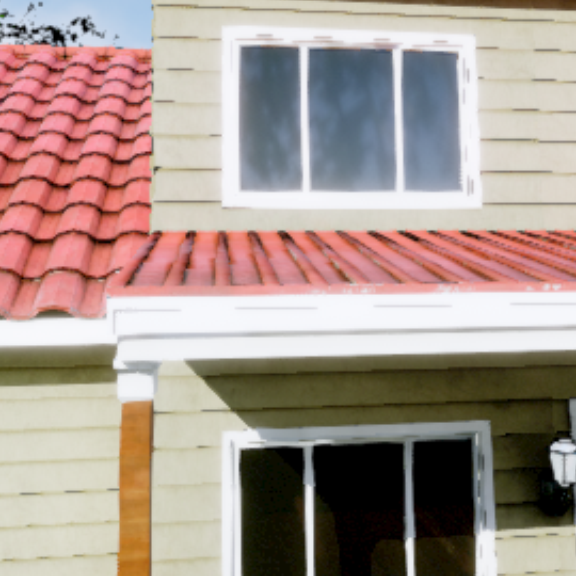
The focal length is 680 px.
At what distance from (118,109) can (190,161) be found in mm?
2948

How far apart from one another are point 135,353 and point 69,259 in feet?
9.36

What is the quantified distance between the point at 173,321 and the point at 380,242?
79.2 inches

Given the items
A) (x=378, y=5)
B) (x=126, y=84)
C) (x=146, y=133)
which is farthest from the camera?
(x=126, y=84)

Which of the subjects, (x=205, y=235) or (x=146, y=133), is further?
(x=146, y=133)

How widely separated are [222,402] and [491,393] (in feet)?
6.61

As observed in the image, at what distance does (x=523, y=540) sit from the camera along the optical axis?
5.24m

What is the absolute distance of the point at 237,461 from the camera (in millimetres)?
5064

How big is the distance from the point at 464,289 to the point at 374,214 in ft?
6.92

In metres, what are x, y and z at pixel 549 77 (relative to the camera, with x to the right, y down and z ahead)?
(2.11, -1.70, 5.27)

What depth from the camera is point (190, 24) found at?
16.4 ft

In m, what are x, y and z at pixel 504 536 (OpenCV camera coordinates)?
(1.61, 1.81, 5.21)

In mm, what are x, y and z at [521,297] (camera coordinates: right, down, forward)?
(1085, 33, 3144)

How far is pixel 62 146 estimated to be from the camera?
696 centimetres

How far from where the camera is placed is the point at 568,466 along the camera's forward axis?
4.95 m

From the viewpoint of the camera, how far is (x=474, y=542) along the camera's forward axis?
525 cm

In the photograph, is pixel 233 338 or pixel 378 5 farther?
pixel 378 5

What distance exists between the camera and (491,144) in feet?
17.2

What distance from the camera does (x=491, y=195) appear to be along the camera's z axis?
523 cm

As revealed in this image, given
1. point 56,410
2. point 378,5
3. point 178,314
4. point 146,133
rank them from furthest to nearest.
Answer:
1. point 146,133
2. point 56,410
3. point 378,5
4. point 178,314

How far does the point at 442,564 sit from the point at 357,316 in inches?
118

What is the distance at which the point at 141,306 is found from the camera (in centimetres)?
298

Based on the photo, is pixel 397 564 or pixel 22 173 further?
pixel 22 173
